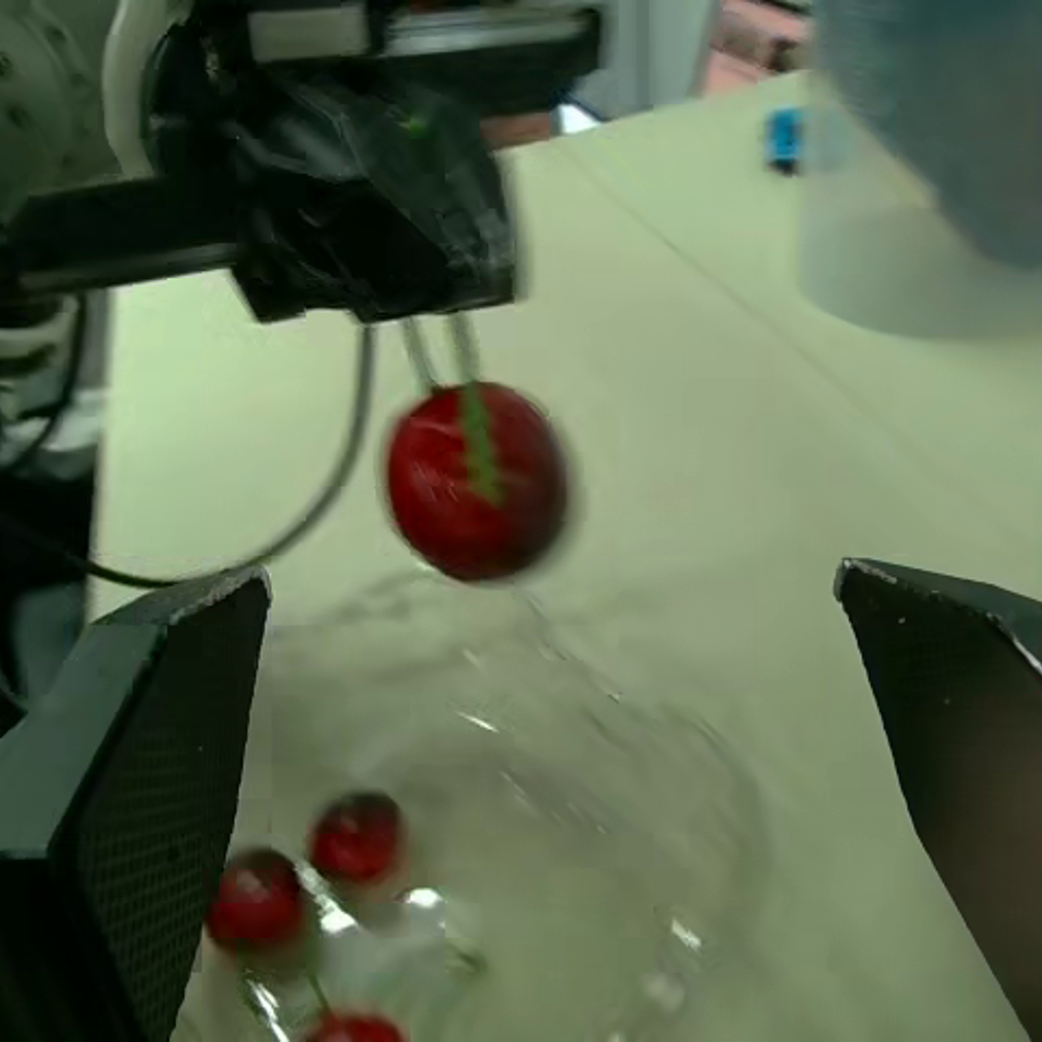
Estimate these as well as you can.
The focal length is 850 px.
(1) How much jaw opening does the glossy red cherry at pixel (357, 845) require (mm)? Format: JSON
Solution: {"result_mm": 29}
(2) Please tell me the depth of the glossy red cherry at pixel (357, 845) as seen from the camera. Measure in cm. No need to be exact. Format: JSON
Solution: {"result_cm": 27}
